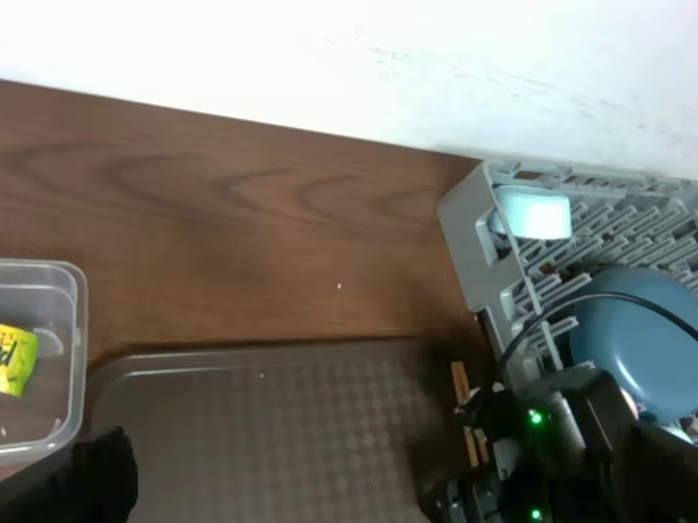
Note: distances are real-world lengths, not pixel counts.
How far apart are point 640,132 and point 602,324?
373 mm

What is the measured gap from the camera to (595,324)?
1.911 feet

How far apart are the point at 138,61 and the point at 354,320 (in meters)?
0.355

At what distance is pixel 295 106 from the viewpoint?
2.087 ft

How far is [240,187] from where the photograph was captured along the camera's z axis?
1.945 feet

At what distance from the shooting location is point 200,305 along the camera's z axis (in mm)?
511

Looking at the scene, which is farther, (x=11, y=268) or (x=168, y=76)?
(x=168, y=76)

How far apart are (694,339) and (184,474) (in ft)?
1.904

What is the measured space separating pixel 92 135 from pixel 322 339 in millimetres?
323

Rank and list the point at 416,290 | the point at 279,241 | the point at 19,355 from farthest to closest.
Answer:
the point at 416,290 → the point at 279,241 → the point at 19,355

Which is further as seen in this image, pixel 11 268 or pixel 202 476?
pixel 202 476

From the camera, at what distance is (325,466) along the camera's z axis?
1.583 ft

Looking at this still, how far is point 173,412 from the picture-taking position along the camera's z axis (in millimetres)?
455

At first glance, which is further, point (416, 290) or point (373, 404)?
point (416, 290)

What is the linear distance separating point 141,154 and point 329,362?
0.300 m

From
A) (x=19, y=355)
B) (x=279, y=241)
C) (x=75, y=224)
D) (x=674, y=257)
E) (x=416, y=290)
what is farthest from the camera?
(x=674, y=257)

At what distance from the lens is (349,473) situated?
488mm

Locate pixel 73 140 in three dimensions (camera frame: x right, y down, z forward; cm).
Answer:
(-28.3, -12.5, 54.2)

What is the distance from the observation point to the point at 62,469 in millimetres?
76

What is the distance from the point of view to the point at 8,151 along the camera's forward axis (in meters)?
0.510

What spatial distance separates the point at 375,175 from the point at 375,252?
120 millimetres

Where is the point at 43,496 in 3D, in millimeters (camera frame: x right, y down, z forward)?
(-42, 32, 72)

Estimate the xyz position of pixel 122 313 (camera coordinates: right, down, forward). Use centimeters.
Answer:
(-20.7, 4.7, 47.9)
